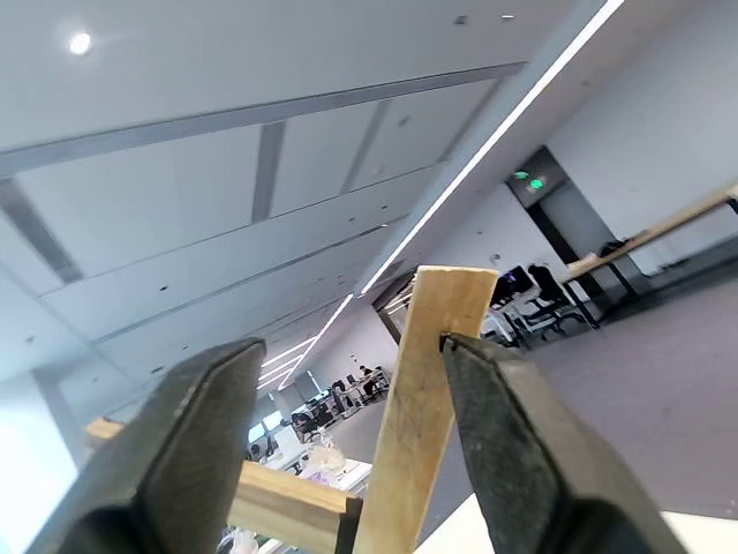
How far does the camera sit from the spot at <407, 379>? [mm]
Answer:
113 mm
Out of the spot at <419, 399> and the spot at <208, 463>, which is closer in?
Answer:
The spot at <208, 463>
am i right that the spot at <503, 410> is further from camera than the spot at <413, 432>
(yes/no)
Answer:
No
How far away from the viewer does the spot at <499, 412> sit? [mm]
Answer:
68 mm
How far is the spot at <50, 28> to the spot at <208, 463>? [mm]
Answer:
1686 mm
Next, the distance between the spot at <419, 399> and the spot at <503, 410>. [mm]
Answer:
49 mm
Camera-to-spot at <50, 28> range? [mm]
Answer:
1085 mm
How far would I have to move to get from the spot at <499, 412> to the spot at <413, 432> in a straight line? [mm]
Answer:
53 mm
